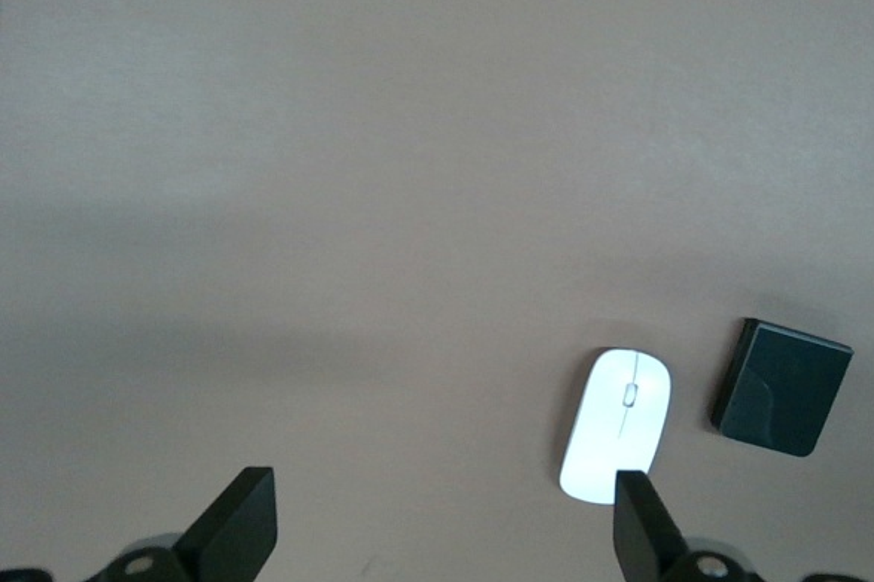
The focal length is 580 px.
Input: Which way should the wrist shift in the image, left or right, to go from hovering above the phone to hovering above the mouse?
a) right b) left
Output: b
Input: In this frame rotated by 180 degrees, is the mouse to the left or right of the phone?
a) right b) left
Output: a
